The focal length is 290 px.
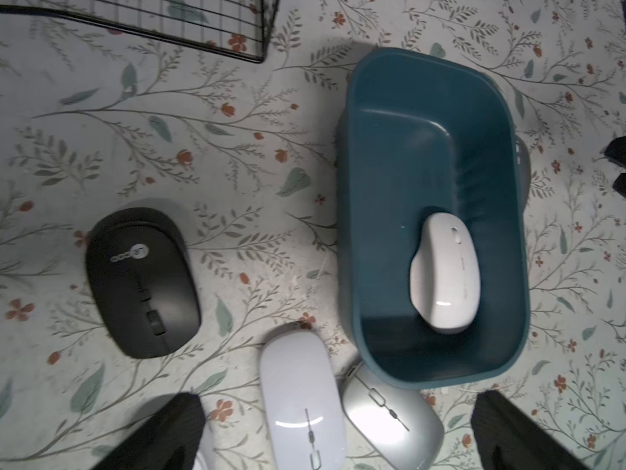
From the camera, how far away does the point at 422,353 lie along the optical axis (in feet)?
0.835

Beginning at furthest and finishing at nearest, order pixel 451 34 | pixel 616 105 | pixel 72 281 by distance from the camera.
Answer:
1. pixel 616 105
2. pixel 451 34
3. pixel 72 281

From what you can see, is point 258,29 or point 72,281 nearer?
point 72,281

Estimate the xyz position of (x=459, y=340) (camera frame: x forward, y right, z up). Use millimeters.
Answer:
(264, 140, -95)

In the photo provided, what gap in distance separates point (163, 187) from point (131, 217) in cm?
3.9

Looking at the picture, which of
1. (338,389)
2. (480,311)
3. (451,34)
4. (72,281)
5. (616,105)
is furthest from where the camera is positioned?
(616,105)

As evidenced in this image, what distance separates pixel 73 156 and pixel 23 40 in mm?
84

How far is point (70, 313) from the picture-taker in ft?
0.681

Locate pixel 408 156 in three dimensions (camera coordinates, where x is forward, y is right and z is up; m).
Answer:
(0.291, 0.099, 0.074)

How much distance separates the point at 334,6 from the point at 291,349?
0.309 meters

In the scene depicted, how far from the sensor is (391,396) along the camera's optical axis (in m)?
0.233

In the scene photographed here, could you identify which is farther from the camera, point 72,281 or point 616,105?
point 616,105

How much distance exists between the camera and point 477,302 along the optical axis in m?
0.261

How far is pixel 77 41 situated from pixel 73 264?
0.156m

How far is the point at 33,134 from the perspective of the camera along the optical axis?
0.709ft

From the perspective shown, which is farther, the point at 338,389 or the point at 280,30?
the point at 280,30

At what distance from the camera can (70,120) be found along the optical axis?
22.3 centimetres

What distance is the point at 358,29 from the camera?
300 millimetres

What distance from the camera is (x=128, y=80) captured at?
0.777ft

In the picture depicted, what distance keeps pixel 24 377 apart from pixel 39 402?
0.018 metres

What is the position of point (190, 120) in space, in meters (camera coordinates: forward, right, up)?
(0.245, -0.098, 0.086)

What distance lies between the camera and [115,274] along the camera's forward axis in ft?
0.627

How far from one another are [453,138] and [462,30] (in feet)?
0.458
